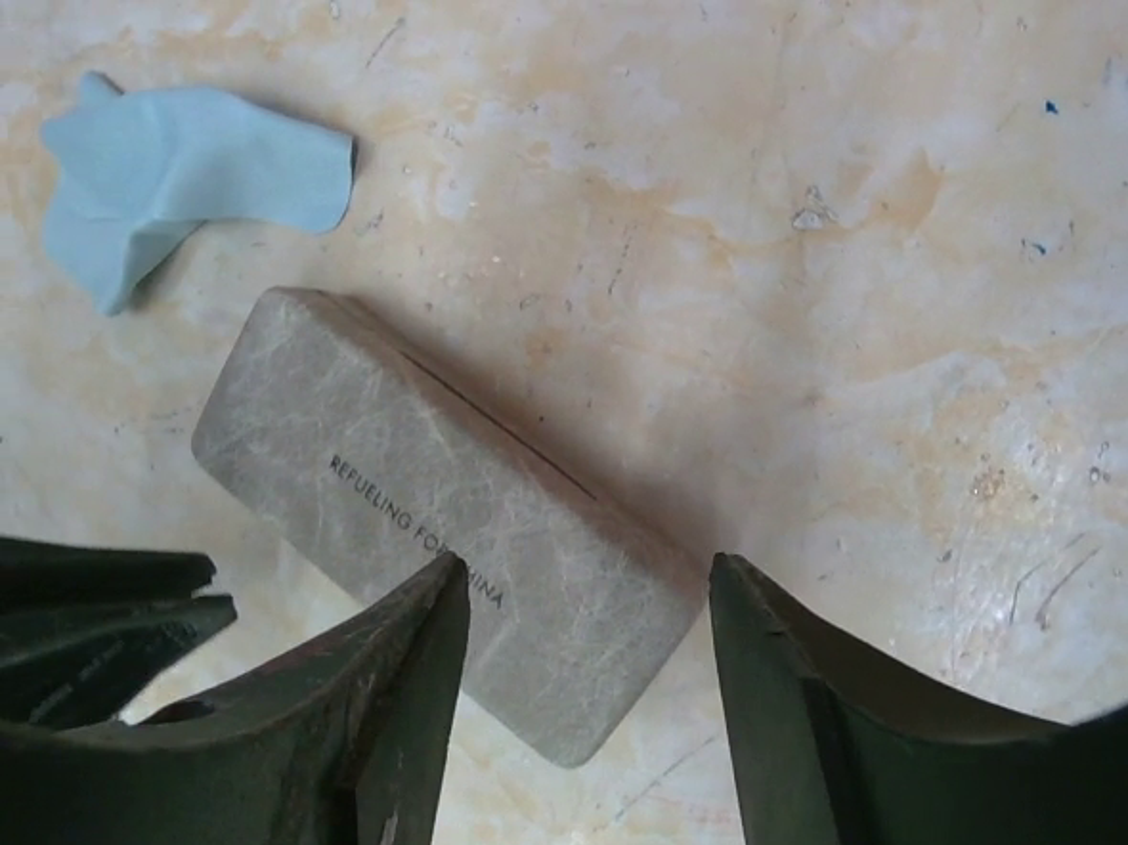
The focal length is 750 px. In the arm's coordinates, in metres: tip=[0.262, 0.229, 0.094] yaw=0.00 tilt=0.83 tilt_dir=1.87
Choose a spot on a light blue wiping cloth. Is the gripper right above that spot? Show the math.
Light blue wiping cloth: pixel (155, 161)
Going straight down, the gripper lands at: (677, 509)
Gap right in the image ≈ -0.172 m
Gap up in the image ≈ 0.110 m
Image right, in the arm's axes = (cos(yaw), sin(yaw)) = (cos(0.00), sin(0.00)) = (1.000, 0.000)
Image up, in the arm's axes = (-sin(yaw), cos(yaw)) = (0.000, 1.000)
Move = gap right · image right + gap up · image up = -0.172 · (1.000, 0.000) + 0.110 · (0.000, 1.000) = (-0.172, 0.110) m
New position = tip + move = (0.262, 0.229) + (-0.172, 0.110) = (0.090, 0.339) m
Distance to move = √((-0.172)² + 0.110²) = 0.204 m
Lined up (within 0.02 m)? 0.204 ≥ 0.02, so no
